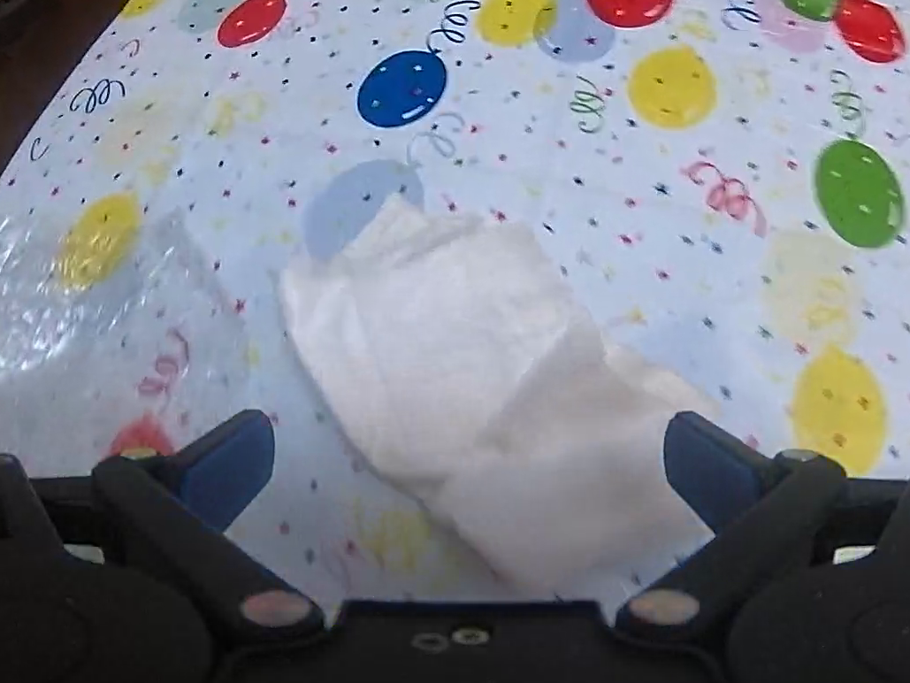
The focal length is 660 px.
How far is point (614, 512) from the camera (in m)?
0.177
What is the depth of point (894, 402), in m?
0.200
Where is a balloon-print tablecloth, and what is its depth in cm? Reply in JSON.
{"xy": [664, 86], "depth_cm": 26.8}
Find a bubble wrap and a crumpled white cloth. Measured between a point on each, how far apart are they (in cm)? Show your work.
Bubble wrap: at (45, 301), depth ≈ 25.6 cm
Crumpled white cloth: at (477, 353), depth ≈ 21.9 cm
Gap across the image ≈ 19.8 cm
Depth gap = 25.6 - 21.9 = 3.7 cm
Total distance = √(gap across the image² + depth gap²) = √(19.8² + 3.7²) = 20.1 cm
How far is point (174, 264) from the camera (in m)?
0.257
